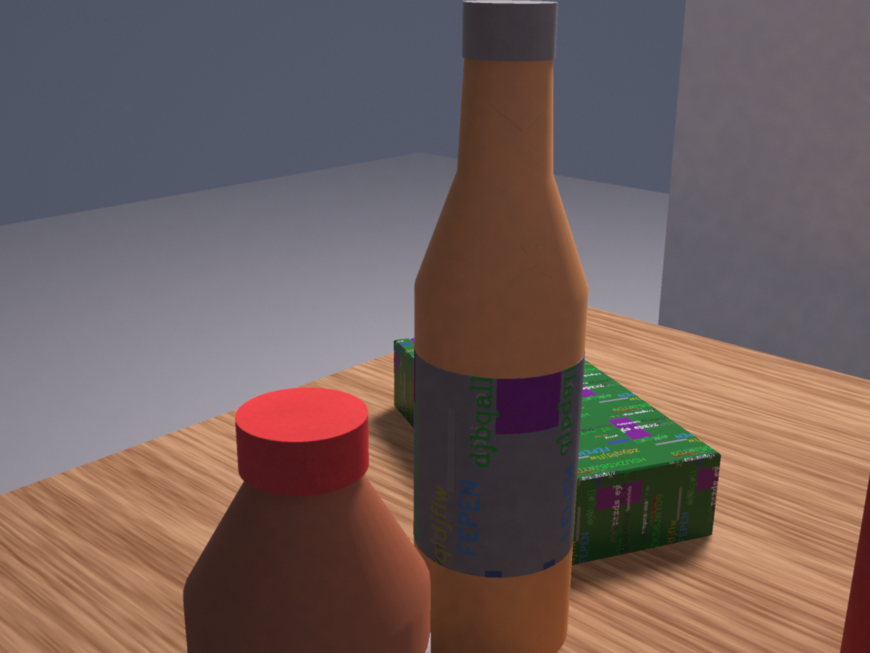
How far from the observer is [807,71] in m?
0.82

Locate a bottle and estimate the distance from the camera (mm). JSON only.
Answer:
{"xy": [500, 355], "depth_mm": 330}

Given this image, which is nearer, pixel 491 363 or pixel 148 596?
pixel 491 363

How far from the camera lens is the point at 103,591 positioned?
1.366ft

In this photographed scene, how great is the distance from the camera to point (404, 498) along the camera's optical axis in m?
0.49

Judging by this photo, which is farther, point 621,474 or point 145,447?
point 145,447

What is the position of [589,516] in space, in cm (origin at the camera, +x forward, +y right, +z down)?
(43.2, 6.5, 8.0)

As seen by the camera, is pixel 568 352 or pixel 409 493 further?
pixel 409 493

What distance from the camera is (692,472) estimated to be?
44.5 centimetres

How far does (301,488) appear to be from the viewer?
0.726ft

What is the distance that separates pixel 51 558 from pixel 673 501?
271mm

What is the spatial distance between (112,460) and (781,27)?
24.33 inches

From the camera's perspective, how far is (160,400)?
109.89 inches

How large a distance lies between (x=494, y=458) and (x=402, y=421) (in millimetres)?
236

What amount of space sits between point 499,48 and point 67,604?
274 millimetres

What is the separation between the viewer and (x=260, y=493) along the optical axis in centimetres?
22.7

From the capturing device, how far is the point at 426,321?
0.34 meters

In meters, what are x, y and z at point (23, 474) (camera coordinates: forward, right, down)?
(2.383, -0.959, 0.344)
